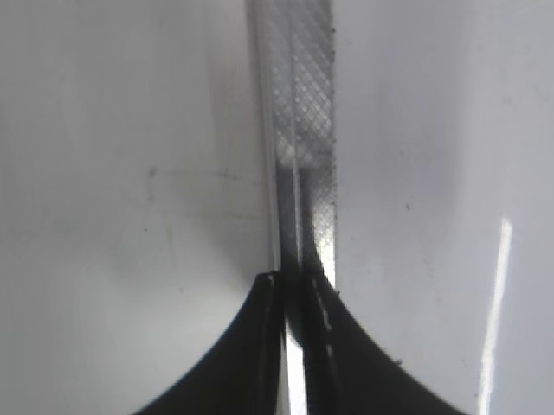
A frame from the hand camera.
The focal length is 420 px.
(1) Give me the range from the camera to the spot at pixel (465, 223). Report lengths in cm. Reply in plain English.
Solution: The range from the camera to the spot at pixel (465, 223) is 12.7 centimetres.
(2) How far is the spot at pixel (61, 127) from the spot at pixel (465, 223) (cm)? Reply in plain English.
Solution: The 3D distance between the spot at pixel (61, 127) and the spot at pixel (465, 223) comes to 11.4 centimetres.
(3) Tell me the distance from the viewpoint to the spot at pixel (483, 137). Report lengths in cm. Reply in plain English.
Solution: The spot at pixel (483, 137) has a depth from the camera of 12.0 centimetres.
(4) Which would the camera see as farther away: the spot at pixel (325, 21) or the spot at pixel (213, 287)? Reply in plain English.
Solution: Seen from the camera, of the spot at pixel (325, 21) and the spot at pixel (213, 287) the further one is the spot at pixel (213, 287).
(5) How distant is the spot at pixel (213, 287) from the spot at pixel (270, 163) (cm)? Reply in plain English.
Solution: The spot at pixel (270, 163) and the spot at pixel (213, 287) sit about 4.1 centimetres from each other.
